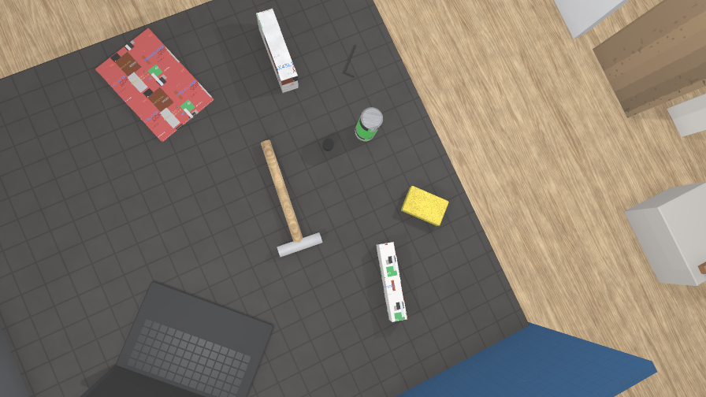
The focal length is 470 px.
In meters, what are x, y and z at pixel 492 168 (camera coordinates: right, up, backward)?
(0.613, 0.134, -2.075)

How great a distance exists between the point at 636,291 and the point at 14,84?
238.5 centimetres

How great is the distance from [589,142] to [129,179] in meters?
1.909

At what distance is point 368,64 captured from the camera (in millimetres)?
1258

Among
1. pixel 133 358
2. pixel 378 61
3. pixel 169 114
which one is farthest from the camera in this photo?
pixel 378 61

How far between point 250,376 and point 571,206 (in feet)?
5.260

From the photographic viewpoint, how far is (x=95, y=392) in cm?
97.5

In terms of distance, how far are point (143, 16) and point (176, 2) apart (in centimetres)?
14.9

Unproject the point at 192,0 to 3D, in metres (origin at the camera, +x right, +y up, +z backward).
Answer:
(-0.685, 0.846, -2.011)

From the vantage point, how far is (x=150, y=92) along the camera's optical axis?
117.8cm

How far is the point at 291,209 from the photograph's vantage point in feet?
3.845

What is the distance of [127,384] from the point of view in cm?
104.1

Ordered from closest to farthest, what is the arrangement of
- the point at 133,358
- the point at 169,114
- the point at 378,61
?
1. the point at 133,358
2. the point at 169,114
3. the point at 378,61

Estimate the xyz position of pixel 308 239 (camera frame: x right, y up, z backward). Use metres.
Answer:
(-0.110, -0.100, -1.165)

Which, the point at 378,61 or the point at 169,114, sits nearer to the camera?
the point at 169,114

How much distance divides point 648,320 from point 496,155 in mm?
988

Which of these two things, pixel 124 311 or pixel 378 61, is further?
pixel 378 61

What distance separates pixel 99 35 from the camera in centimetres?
195.2

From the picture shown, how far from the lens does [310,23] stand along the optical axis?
125.3 cm

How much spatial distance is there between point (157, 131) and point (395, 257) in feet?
2.193

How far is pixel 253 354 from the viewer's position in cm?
113.4

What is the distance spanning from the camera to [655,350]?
6.776 feet
